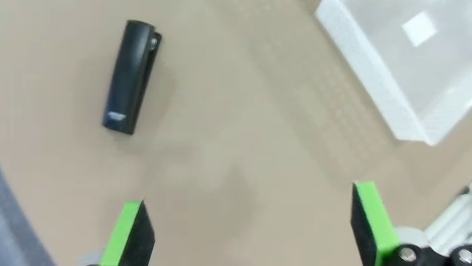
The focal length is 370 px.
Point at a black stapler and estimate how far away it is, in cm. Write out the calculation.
Location: (141, 40)
Endpoints: (114, 130), (146, 23)
Apparent span = sqrt((146 - 114)^2 + (130 - 23)^2) = 112 px
Actual span ≈ 11.3 cm
Depth = focal length * actual span / apparent span = 370 * 11.3 / 112 = 37.3 cm
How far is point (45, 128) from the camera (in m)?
0.39
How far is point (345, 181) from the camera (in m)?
0.41
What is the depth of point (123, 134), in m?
0.40
